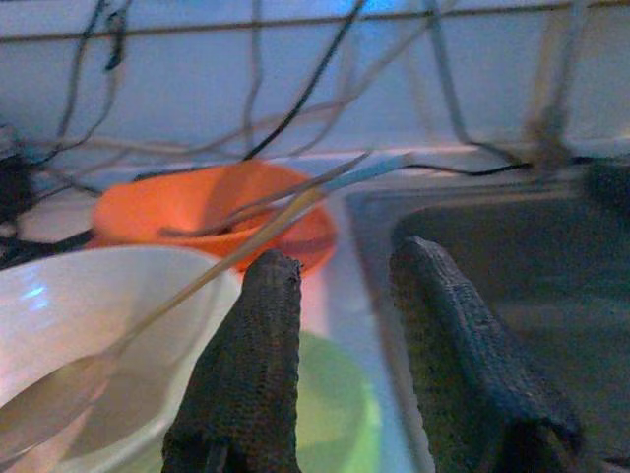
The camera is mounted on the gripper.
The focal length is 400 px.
How far back from the lens is point (257, 182) in mm?
394

How distant is point (489, 186) from the spoon at (61, 399) in mm?
462

Which object, point (172, 228) or the spoon at (61, 399), has more distance to the camera?
point (172, 228)

distance camera point (438, 129)
Answer in mm.
498

At what distance from the camera does point (57, 365) appear in mm?
198

